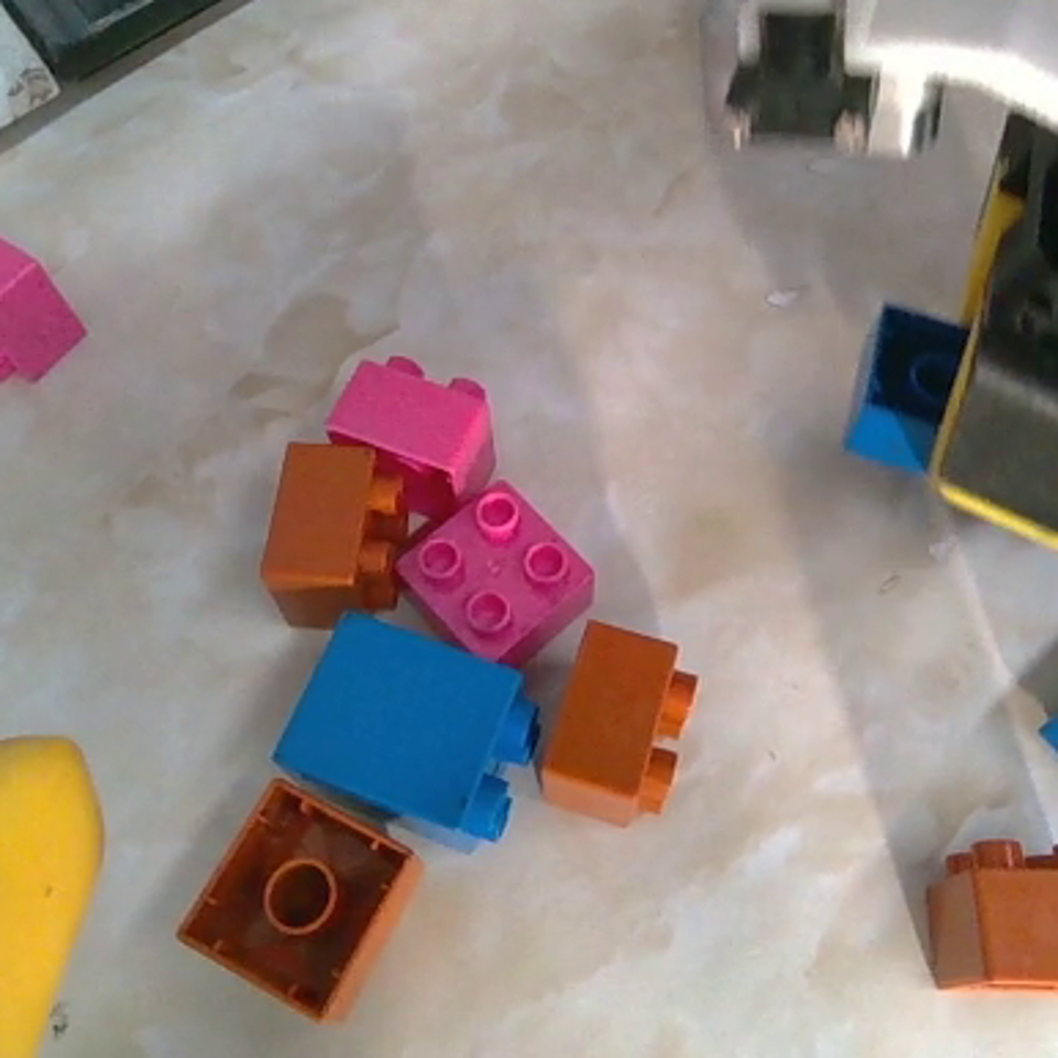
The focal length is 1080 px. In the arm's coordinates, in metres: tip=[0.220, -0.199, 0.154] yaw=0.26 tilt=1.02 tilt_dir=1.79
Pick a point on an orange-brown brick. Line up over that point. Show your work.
Orange-brown brick: pixel (626, 700)
Spot straight below the gripper: (586, 964)
Gap right in the image ≈ 0.005 m
Gap up in the image ≈ 0.043 m
Image right, in the arm's axes = (cos(yaw), sin(yaw)) = (cos(0.26), sin(0.26)) = (0.966, 0.257)
Image up, in the arm's axes = (-sin(yaw), cos(yaw)) = (-0.257, 0.966)
Move = gap right * image right + gap up * image up = 0.005 * (0.966, 0.257) + 0.043 * (-0.257, 0.966) = (-0.006, 0.043) m
New position = tip + move = (0.220, -0.199) + (-0.006, 0.043) = (0.214, -0.156) m
Distance to move = sqrt((-0.006)^2 + 0.043^2) = 0.043 m
Lined up before moving (within 0.02 m)? 0.043 >= 0.02, so no
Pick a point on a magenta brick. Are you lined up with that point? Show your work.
Magenta brick: pixel (491, 576)
Spot straight below the gripper: (586, 964)
Gap right in the image ≈ -0.023 m
Gap up in the image ≈ 0.073 m
Image right, in the arm's axes = (cos(yaw), sin(yaw)) = (cos(0.26), sin(0.26)) = (0.966, 0.257)
Image up, in the arm's axes = (-sin(yaw), cos(yaw)) = (-0.257, 0.966)
Move = gap right * image right + gap up * image up = -0.023 * (0.966, 0.257) + 0.073 * (-0.257, 0.966) = (-0.041, 0.065) m
New position = tip + move = (0.220, -0.199) + (-0.041, 0.065) = (0.179, -0.134) m
Distance to move = sqrt((-0.041)^2 + 0.065^2) = 0.077 m
Lined up (within 0.02 m)? 0.077 >= 0.02, so no
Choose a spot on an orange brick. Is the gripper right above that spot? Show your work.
Orange brick: pixel (1015, 922)
Spot straight below the gripper: (586, 964)
Gap right in the image ≈ 0.076 m
Gap up in the image ≈ 0.005 m
Image right, in the arm's axes = (cos(yaw), sin(yaw)) = (cos(0.26), sin(0.26)) = (0.966, 0.257)
Image up, in the arm's axes = (-sin(yaw), cos(yaw)) = (-0.257, 0.966)
Move = gap right * image right + gap up * image up = 0.076 * (0.966, 0.257) + 0.005 * (-0.257, 0.966) = (0.072, 0.024) m
New position = tip + move = (0.220, -0.199) + (0.072, 0.024) = (0.292, -0.175) m
Distance to move = sqrt(0.072^2 + 0.024^2) = 0.076 m
Lined up (within 0.02 m)? 0.076 >= 0.02, so no
